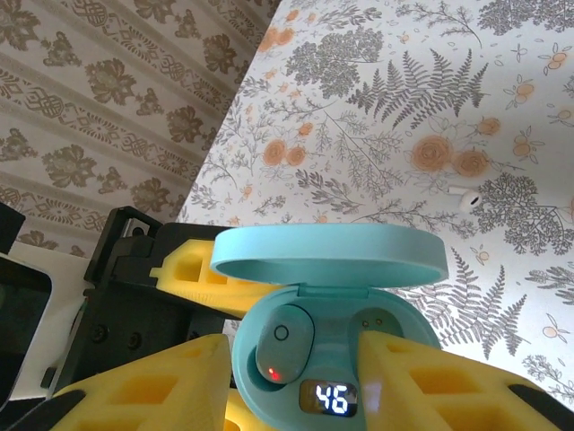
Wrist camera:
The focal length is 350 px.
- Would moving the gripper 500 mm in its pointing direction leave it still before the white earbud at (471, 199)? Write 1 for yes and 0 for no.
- 0
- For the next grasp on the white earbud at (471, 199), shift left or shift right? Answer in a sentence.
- The lateral correction needed for the white earbud at (471, 199) is to the right.
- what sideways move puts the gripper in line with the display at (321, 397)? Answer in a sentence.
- To line the gripper up with the display at (321, 397), it needs to move 7 mm right.
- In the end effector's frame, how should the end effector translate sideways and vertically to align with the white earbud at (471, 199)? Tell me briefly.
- You'd move 172 mm right and 54 mm down.
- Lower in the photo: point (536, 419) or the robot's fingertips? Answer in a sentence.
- In the photo, point (536, 419) appears lower than the robot's fingertips.
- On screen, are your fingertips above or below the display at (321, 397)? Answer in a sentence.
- The fingertips appear above the display at (321, 397) in the image.
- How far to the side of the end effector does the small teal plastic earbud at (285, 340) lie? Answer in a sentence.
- Lining my fingers up with the small teal plastic earbud at (285, 340) takes a sideways move of 2 mm left.
